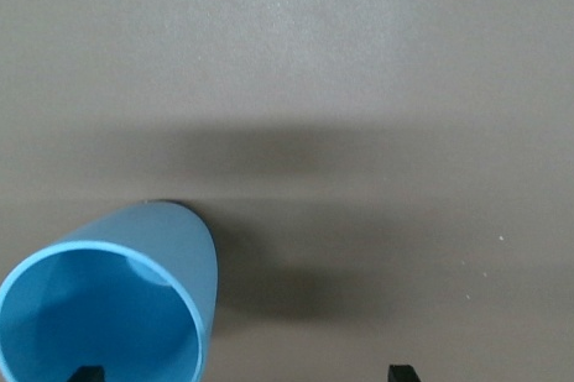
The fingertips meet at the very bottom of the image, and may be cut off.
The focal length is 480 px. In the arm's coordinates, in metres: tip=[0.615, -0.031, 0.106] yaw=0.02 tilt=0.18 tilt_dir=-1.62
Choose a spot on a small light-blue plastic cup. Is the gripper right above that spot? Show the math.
Small light-blue plastic cup: at (119, 297)
Going straight down, the gripper lands at: (262, 253)
Gap right in the picture ≈ -0.076 m
Gap up in the picture ≈ -0.015 m
Picture right, in the arm's axes = (cos(yaw), sin(yaw)) = (cos(0.02), sin(0.02)) = (1.000, 0.020)
Picture up, in the arm's axes = (-sin(yaw), cos(yaw)) = (-0.020, 1.000)
Move = gap right * picture right + gap up * picture up = -0.076 * (1.000, 0.020) + (-0.015) * (-0.020, 1.000) = (-0.076, -0.017) m
New position = tip + move = (0.615, -0.031) + (-0.076, -0.017) = (0.539, -0.048) m
Length of the move = sqrt((-0.076)^2 + (-0.017)^2) = 0.078 m
Lined up (within 0.02 m)? 0.078 >= 0.02, so no
